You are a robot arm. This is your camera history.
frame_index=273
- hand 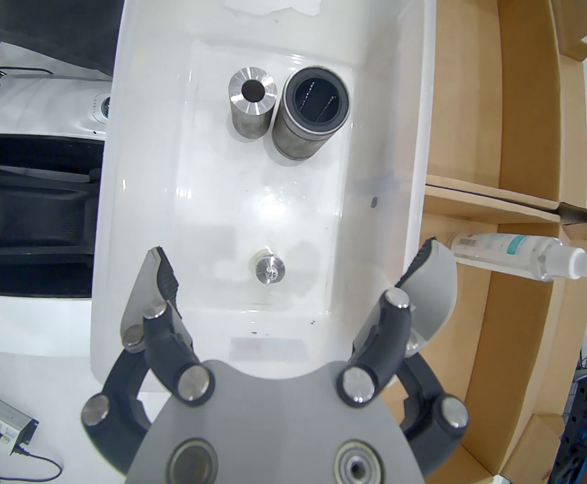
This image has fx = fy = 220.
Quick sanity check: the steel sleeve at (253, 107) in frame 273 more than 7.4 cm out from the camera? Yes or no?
yes
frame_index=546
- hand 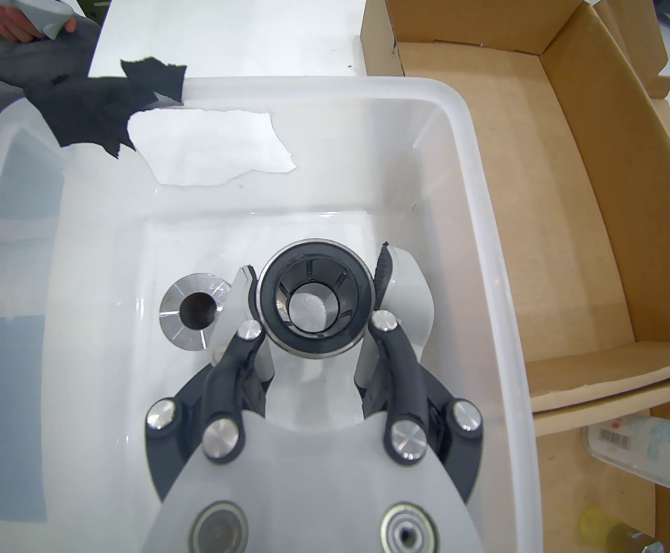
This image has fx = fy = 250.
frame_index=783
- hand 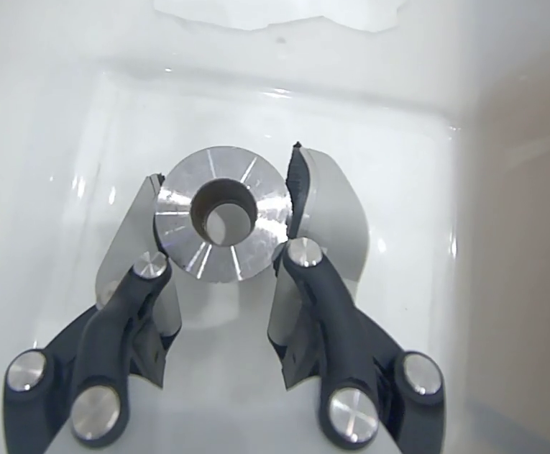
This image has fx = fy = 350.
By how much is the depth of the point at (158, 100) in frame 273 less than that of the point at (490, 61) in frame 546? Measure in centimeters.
6.0
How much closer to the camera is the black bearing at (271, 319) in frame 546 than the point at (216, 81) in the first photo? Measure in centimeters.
11.2
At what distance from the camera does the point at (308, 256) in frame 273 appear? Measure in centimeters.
23.8
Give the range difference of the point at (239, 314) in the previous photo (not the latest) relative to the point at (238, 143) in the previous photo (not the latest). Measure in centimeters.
-2.4
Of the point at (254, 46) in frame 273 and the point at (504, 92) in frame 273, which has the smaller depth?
point at (254, 46) in frame 273
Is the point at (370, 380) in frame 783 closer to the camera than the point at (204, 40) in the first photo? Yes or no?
yes
